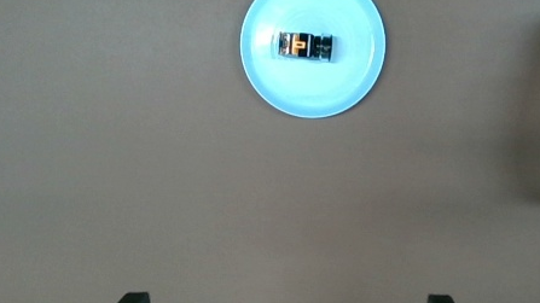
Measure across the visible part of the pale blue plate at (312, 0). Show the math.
Real size: about 18.4 cm
Opposite edges: (241, 44), (384, 44)
Size in the image = 384 - 241 = 143 px
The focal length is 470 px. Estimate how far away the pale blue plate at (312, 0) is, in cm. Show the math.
Depth = focal length * real size / size in the image = 470 * 18.4 / 143 = 60.5 cm
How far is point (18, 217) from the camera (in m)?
0.662
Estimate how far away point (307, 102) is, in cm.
62.0
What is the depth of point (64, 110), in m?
0.636
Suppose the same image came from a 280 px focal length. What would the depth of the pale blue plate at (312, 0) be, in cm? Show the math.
Depth = focal length * real size / size in the image = 280 * 18.4 / 143 = 36.0 cm
